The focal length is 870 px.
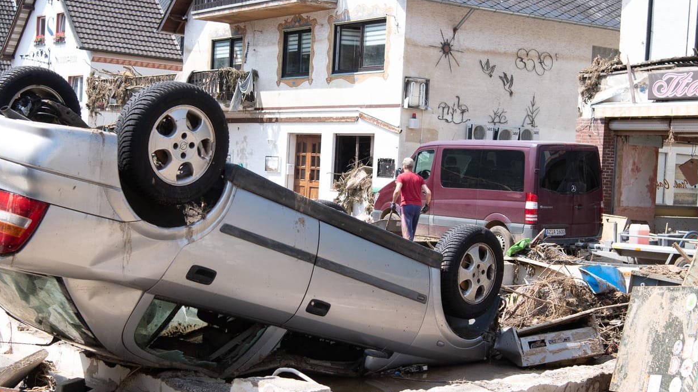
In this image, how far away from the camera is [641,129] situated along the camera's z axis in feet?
55.9

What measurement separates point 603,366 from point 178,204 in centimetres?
404

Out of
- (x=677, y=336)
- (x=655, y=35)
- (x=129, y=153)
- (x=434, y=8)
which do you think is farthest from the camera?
(x=434, y=8)

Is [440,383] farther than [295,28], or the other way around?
[295,28]

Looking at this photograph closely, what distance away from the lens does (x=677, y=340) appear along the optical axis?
20.2 ft

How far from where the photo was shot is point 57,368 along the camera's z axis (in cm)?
666

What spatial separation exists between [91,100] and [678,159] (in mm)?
18900

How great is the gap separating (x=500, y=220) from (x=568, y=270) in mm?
5944

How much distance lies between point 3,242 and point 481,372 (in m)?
4.36

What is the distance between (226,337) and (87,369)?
1.10 metres

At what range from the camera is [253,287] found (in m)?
5.57

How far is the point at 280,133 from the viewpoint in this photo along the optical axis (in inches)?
974

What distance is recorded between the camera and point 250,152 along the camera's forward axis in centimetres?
2578

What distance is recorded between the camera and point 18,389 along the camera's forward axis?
4913 mm

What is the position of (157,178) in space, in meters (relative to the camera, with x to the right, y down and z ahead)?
(-1.09, -0.10, 4.94)

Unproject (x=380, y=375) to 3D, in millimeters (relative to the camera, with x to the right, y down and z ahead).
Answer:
(254, 1456, 7068)

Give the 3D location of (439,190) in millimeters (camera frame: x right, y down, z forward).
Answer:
(1676, -99, 16112)

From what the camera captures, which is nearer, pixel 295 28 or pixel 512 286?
pixel 512 286

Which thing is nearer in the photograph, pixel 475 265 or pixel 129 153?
pixel 129 153

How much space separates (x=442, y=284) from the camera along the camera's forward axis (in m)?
6.90

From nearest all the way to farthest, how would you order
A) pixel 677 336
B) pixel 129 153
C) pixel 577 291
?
pixel 129 153
pixel 677 336
pixel 577 291

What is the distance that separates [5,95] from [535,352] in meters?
4.92

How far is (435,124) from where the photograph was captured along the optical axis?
2163 centimetres
